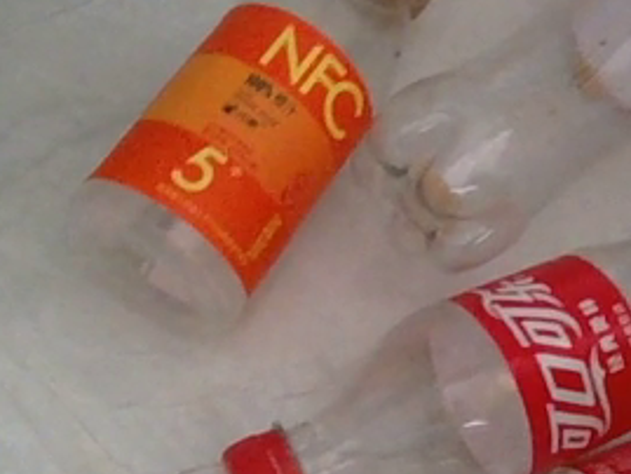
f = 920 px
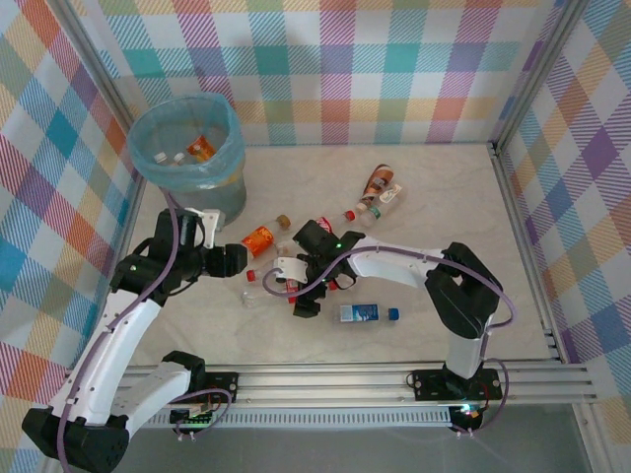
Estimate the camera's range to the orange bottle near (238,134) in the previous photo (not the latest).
Its depth is about 0.266 metres.

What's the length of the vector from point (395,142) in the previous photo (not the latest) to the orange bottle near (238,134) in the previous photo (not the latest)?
Best guess: 0.054 metres.

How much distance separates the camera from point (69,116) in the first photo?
Maybe 0.325 metres.

